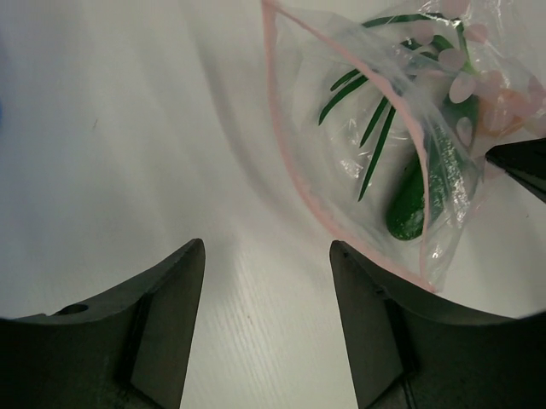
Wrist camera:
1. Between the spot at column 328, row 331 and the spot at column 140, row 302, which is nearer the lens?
the spot at column 140, row 302
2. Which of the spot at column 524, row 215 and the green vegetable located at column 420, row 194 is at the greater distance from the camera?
the spot at column 524, row 215
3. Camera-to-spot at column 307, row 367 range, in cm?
27.2 cm
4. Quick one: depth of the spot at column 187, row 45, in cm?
27.1 cm
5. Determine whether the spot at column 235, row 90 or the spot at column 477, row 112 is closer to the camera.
the spot at column 235, row 90
